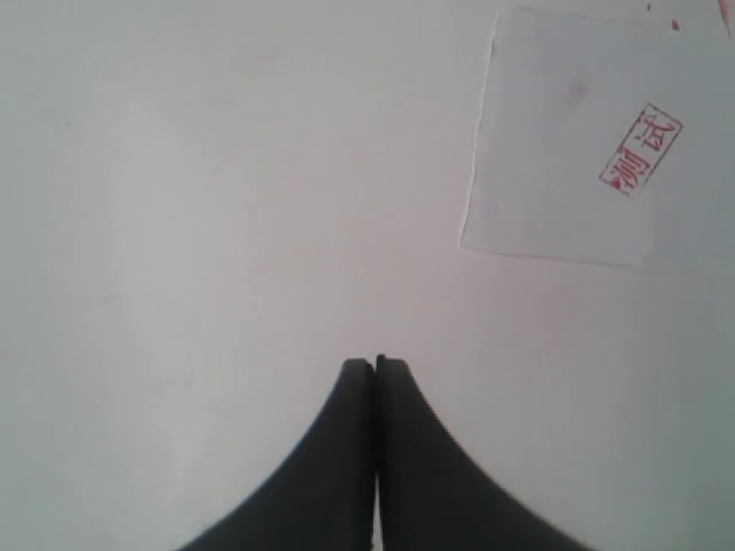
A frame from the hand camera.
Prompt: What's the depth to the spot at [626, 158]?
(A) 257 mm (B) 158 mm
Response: (A)

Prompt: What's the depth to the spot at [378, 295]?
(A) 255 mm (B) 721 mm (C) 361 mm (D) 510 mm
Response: (A)

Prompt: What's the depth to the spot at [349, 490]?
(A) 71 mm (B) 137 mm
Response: (A)

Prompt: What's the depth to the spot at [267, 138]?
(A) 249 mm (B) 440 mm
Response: (A)

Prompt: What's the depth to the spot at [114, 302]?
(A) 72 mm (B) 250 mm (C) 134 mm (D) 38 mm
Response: (B)

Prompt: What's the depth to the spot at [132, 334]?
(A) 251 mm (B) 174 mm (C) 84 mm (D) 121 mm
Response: (A)

